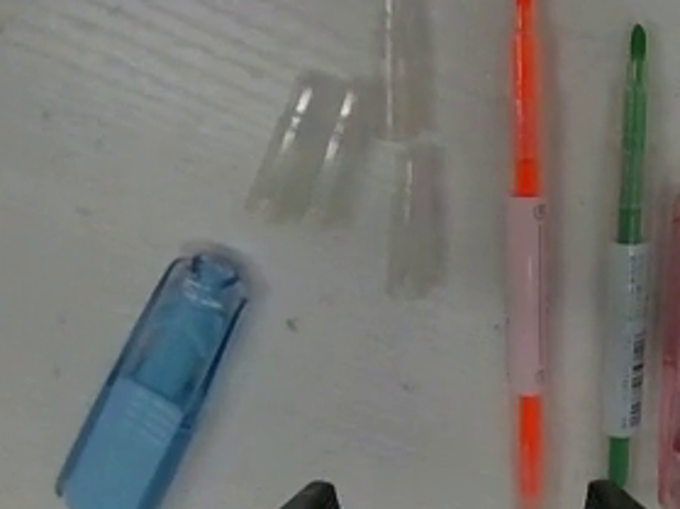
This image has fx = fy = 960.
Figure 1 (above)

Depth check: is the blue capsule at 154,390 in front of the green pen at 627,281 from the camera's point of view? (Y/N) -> N
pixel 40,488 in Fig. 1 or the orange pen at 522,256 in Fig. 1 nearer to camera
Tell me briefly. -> I'd say the orange pen at 522,256 in Fig. 1.
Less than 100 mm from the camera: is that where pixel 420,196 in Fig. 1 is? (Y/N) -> N
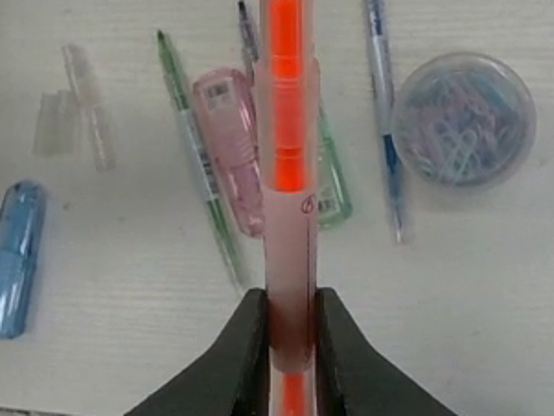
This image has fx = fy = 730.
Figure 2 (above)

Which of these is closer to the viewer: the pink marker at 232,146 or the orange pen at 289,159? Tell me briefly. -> The orange pen is closer.
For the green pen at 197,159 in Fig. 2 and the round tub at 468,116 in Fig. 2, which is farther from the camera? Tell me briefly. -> The green pen sits farther back.
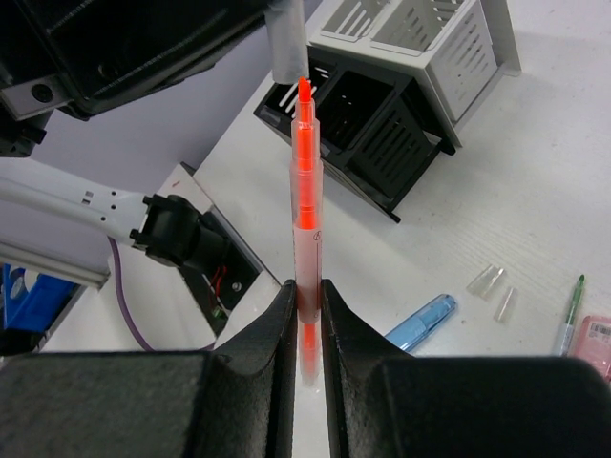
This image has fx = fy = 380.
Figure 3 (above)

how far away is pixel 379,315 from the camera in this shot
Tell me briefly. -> Estimated at 411 mm.
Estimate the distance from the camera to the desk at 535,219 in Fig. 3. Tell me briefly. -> I'd say 355 mm.
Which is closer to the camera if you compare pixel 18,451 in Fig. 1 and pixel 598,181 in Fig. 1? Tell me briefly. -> Pixel 598,181 in Fig. 1 is closer.
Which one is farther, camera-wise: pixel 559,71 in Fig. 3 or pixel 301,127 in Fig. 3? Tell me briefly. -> It would be pixel 559,71 in Fig. 3.
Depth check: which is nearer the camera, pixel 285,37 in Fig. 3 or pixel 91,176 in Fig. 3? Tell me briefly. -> That would be pixel 285,37 in Fig. 3.
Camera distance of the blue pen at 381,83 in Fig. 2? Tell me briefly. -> Maybe 355 mm.
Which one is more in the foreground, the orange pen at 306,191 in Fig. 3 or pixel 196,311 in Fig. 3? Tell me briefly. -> Should be the orange pen at 306,191 in Fig. 3.
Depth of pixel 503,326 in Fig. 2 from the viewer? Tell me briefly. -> Its depth is about 351 mm.
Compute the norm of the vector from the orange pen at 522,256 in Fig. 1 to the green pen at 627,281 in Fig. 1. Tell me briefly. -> Roughly 24 mm.
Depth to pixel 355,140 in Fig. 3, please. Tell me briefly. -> Close to 346 mm.
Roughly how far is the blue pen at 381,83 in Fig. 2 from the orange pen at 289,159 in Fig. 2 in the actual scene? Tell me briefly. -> Around 246 mm.
